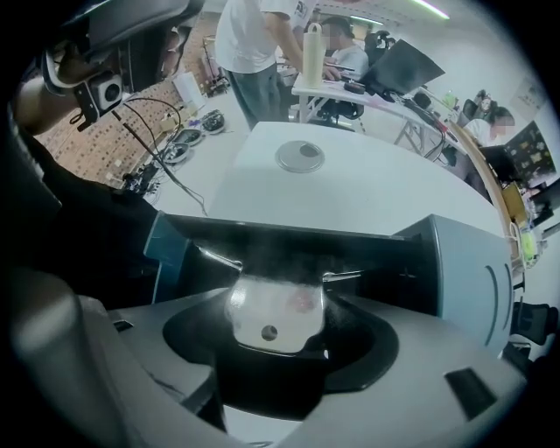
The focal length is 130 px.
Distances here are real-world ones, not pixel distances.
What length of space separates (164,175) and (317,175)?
1.975 meters

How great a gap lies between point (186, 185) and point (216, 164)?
1.324 feet

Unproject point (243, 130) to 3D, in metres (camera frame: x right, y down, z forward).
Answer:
(-0.484, -1.274, 1.554)

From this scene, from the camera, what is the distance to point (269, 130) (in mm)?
216

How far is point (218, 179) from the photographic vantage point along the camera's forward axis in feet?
4.171

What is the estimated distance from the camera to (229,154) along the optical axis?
1395 millimetres

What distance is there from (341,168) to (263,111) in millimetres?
844

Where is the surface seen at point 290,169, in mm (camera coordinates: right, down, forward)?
(17, -77, 177)

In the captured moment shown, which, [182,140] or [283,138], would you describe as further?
[182,140]

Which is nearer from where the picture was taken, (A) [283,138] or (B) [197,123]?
(A) [283,138]

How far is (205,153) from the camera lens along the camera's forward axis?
1409 millimetres

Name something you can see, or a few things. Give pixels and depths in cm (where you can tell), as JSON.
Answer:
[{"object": "container", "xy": [167, 249]}, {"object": "white table", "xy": [367, 193]}, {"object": "round disc", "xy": [299, 157], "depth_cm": 18.6}, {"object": "teal lid", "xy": [472, 272]}]

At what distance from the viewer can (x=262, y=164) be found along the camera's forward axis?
0.185 metres

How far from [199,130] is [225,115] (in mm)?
520

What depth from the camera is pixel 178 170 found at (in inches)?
52.54

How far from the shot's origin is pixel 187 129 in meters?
1.565

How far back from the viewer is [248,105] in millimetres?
616

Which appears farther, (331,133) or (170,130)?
(170,130)
